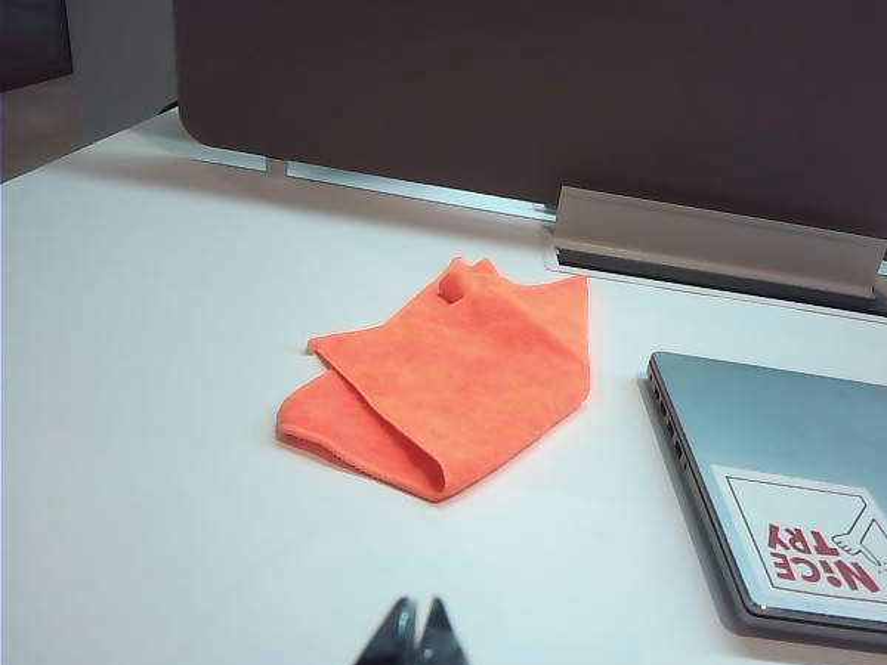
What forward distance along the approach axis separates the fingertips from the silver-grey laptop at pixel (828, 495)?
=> About 219 millimeters.
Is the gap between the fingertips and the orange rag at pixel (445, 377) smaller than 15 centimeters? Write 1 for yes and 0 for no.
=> 0
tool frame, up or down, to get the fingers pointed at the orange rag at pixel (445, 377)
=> To aim directly at the orange rag at pixel (445, 377), the end effector must shift, in its own frame, down.
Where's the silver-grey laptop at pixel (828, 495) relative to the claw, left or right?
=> The answer is right.
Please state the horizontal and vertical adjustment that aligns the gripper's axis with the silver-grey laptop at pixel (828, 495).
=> Shift 192 millimeters to the right and 162 millimeters down.
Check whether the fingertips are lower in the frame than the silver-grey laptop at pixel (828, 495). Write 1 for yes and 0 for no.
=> 1.
